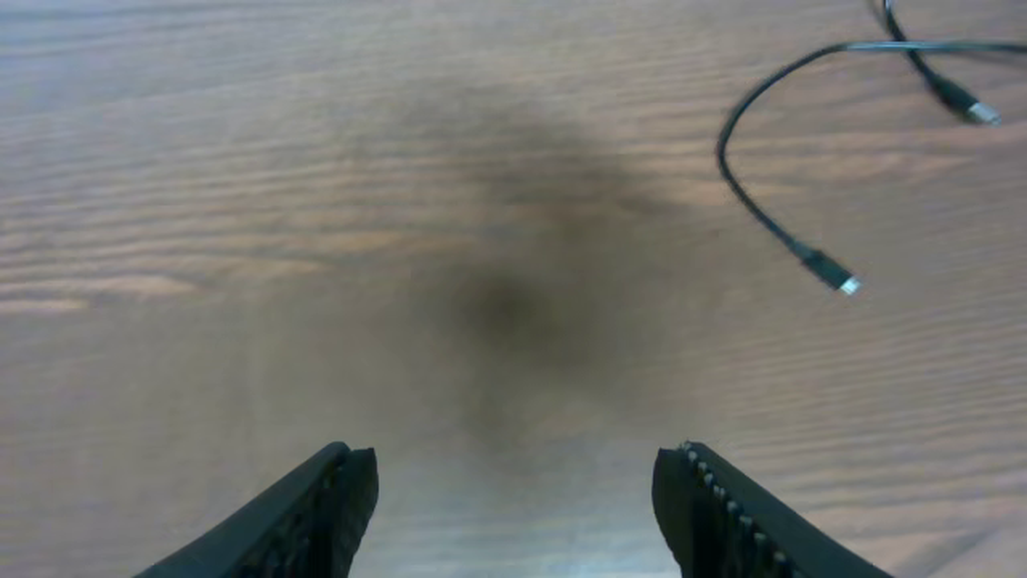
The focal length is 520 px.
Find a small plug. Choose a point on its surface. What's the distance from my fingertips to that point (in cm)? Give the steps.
Where the fingertips would meet: pixel (512, 474), depth ≈ 9.5 cm
Small plug: pixel (832, 273), depth ≈ 27.3 cm
Ahead = object depth − fingertip depth = 27.3 − 9.5 = 17.8 cm
Right of the fingertips ≈ 16.7 cm
Down from the fingertips ≈ -4.2 cm
Total distance = √(ahead² + right² + down²) = √(17.8² + 16.7² + (-4.2)²) = 24.8 cm
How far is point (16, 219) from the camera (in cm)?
30.6
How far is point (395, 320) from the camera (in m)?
0.275
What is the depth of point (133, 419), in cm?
26.3
